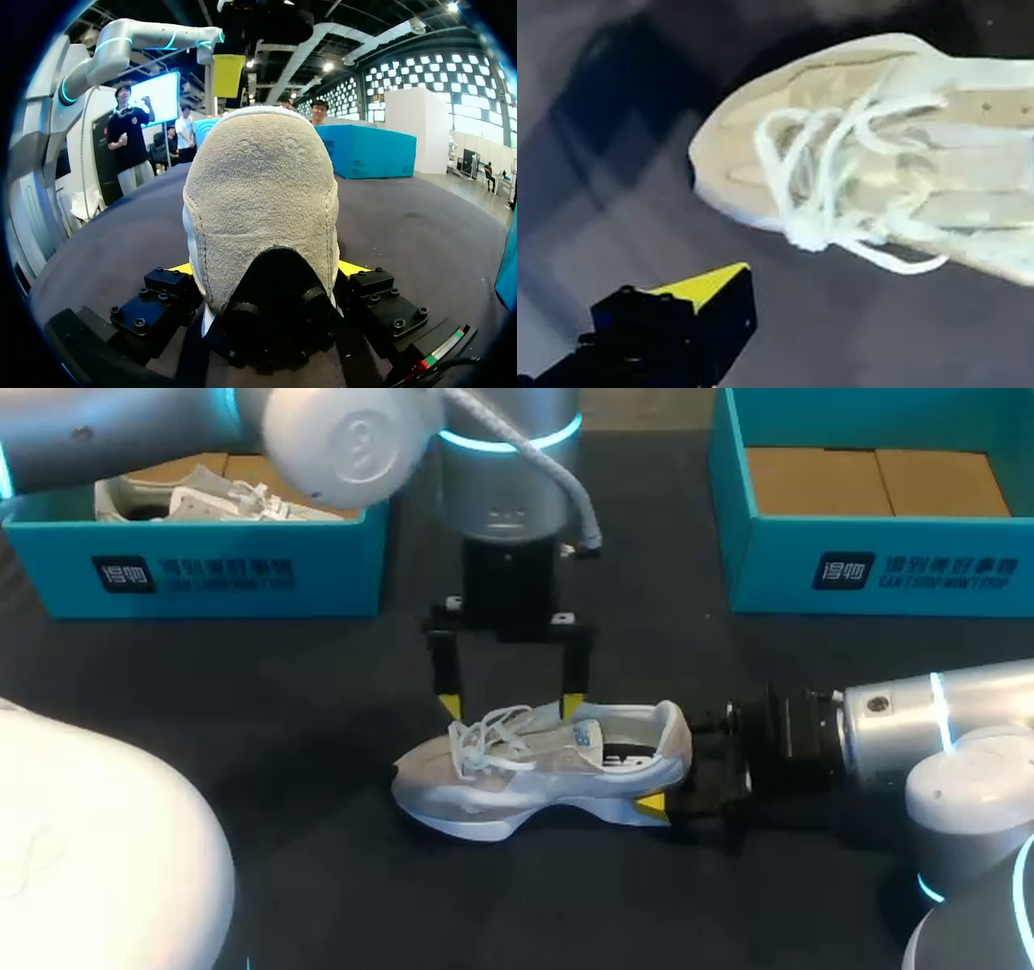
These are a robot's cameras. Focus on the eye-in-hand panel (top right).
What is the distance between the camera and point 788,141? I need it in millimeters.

183 mm

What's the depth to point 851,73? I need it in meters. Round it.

0.19 m

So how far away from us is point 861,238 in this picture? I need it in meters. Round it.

0.17 m

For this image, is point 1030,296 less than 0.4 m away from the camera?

yes

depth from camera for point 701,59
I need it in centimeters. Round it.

26 cm

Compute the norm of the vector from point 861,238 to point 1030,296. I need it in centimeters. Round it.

18 cm

